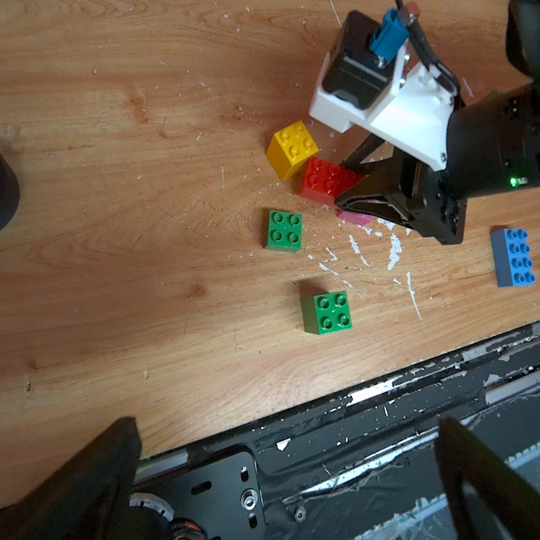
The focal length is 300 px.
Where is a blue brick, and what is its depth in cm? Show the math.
Location: (509, 240)
Edge pixels: (508, 229), (517, 286)
Apparent size = sqrt((517 - 508)^2 + (286 - 229)^2) = 58 px
Real size: about 6.2 cm
Distance = focal length * real size / apparent size = 300 * 6.2 / 58 = 32.1 cm
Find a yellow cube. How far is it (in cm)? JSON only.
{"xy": [293, 147], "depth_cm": 26.9}
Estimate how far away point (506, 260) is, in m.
0.348
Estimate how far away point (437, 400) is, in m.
0.316
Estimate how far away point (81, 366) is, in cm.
23.8
